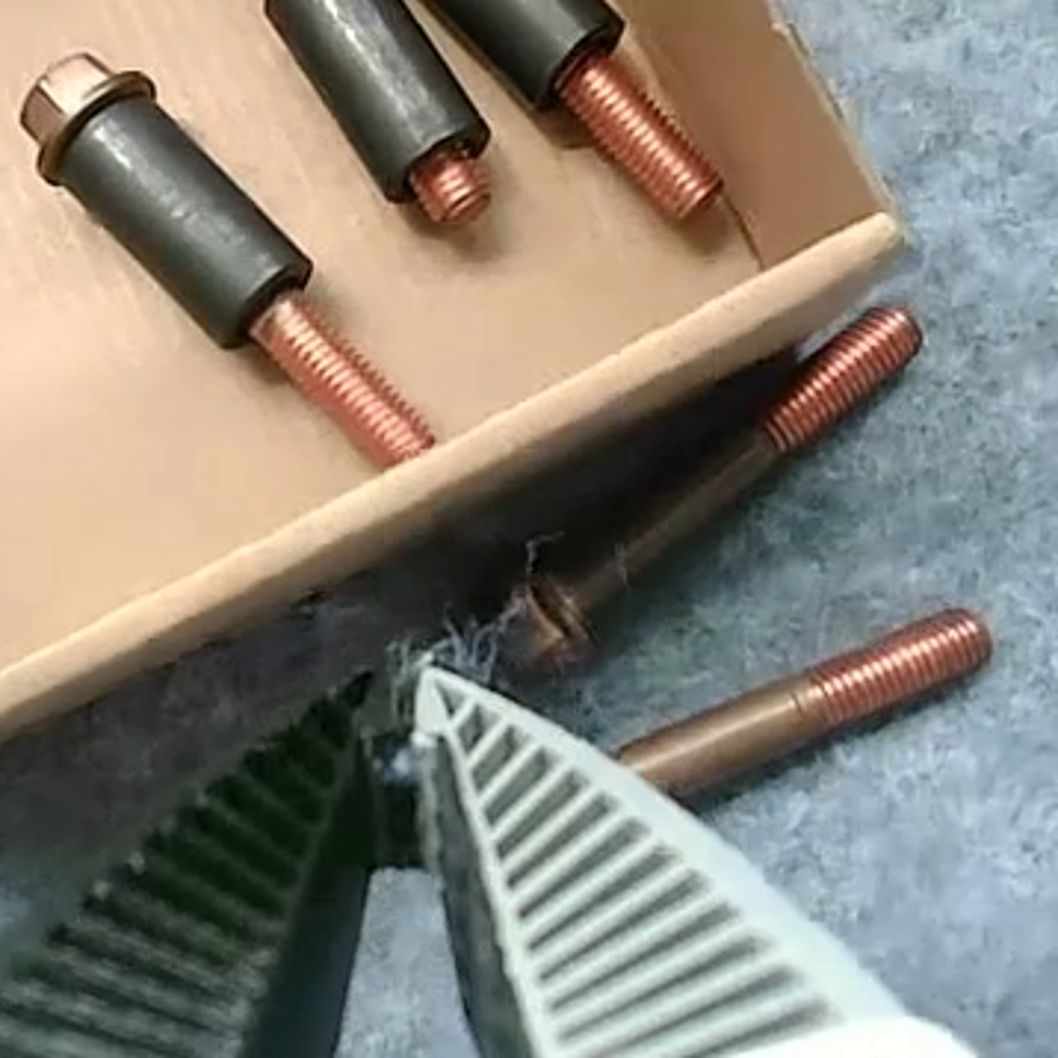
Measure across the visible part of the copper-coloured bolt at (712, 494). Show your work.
Actual size ≈ 7.6 cm
Edge pixels: (505, 658), (920, 331)
Size in pixels = √((920 − 505)² + (658 − 331)²) = 528 px
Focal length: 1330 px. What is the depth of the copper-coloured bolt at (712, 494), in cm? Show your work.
Distance = focal length × actual size ÷ size in pixels = 1330 × 7.6 ÷ 528 = 19.1 cm
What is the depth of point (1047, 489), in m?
0.194
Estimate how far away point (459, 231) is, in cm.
19.9
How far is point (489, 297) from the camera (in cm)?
19.8
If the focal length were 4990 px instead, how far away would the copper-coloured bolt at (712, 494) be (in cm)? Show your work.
Distance = focal length × actual size ÷ size in pixels = 4990 × 7.6 ÷ 528 = 71.8 cm
